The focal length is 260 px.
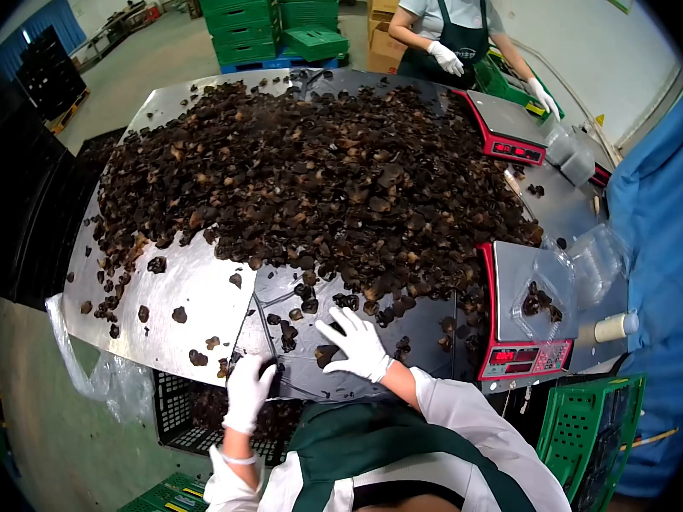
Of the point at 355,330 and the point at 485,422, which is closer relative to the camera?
the point at 485,422

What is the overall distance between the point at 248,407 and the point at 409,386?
0.279 m

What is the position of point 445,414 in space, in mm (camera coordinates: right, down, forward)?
(171, 254, 345)

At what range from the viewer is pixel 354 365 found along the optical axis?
0.467 meters

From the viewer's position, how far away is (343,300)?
1.814 feet

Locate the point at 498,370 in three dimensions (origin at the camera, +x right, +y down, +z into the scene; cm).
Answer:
(36.0, 25.5, 47.8)

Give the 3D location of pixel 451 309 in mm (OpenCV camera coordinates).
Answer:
(256, 123, 564)

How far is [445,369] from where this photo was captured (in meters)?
0.512

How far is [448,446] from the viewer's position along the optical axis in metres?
0.212

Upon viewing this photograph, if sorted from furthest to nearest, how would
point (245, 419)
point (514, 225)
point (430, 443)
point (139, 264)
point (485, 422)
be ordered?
point (514, 225)
point (139, 264)
point (245, 419)
point (485, 422)
point (430, 443)

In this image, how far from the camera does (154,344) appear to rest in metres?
0.501

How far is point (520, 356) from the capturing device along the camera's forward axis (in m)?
0.473

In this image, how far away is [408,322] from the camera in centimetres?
55.0

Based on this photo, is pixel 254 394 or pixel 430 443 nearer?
pixel 430 443

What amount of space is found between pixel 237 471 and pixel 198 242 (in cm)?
52.9

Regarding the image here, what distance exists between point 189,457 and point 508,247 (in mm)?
2029

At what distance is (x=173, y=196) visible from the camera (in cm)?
59.2

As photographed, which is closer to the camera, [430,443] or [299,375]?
[430,443]

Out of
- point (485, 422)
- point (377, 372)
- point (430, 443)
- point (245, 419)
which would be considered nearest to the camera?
point (430, 443)

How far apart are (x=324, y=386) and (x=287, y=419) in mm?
525

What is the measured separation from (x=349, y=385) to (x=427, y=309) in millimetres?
239

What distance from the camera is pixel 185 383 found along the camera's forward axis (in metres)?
0.846

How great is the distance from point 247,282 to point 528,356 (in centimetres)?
68.7
